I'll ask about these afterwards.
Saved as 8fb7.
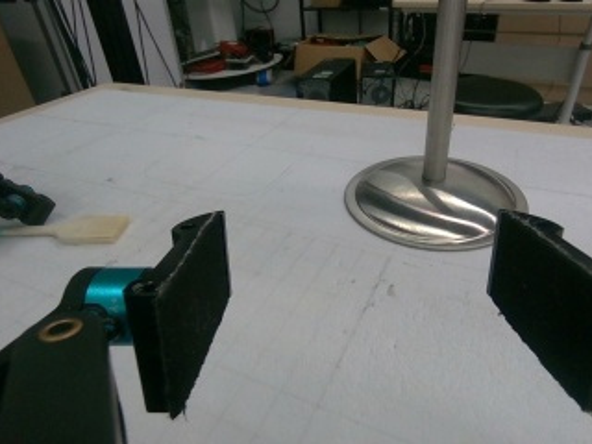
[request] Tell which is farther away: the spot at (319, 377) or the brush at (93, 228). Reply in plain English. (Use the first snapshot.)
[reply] The brush at (93, 228) is the farther one.
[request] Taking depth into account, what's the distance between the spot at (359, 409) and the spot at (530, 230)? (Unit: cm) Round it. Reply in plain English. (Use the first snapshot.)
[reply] Looks like 13 cm.
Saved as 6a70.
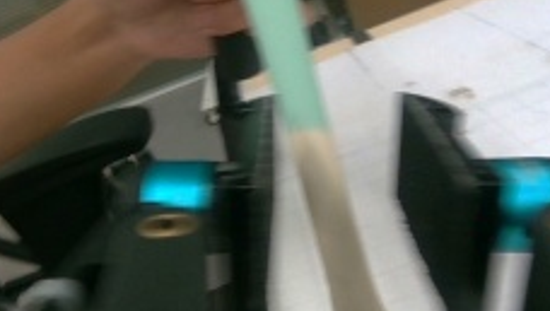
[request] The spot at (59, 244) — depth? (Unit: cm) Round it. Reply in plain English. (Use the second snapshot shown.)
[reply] 50 cm, roughly.
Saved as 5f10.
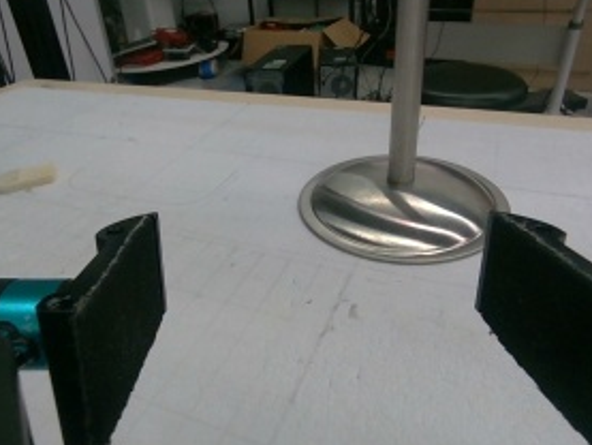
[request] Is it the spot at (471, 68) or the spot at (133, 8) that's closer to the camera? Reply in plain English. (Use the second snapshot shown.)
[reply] Going with the spot at (133, 8).
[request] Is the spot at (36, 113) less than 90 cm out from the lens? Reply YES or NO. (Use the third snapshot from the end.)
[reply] YES
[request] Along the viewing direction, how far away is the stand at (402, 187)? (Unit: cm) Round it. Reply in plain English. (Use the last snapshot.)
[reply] 33 cm, roughly.
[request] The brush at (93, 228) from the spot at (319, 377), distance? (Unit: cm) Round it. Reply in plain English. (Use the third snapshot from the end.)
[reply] About 23 cm apart.
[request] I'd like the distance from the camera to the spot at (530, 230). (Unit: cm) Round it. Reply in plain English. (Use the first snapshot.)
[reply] Estimated at 9 cm.
